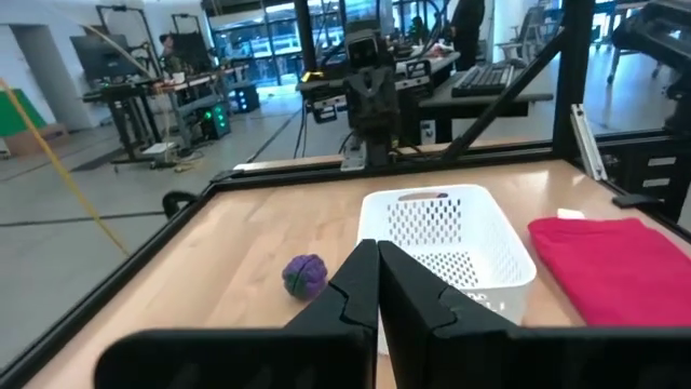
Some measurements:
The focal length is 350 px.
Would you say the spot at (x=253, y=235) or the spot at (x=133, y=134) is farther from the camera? spot at (x=133, y=134)
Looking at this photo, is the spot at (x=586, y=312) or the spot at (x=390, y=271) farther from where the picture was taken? spot at (x=586, y=312)
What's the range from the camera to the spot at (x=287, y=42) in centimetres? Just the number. 435.9
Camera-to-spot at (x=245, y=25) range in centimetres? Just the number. 427.8
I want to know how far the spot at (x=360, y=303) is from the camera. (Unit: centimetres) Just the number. 6.7
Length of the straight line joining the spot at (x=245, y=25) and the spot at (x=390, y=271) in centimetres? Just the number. 487.6
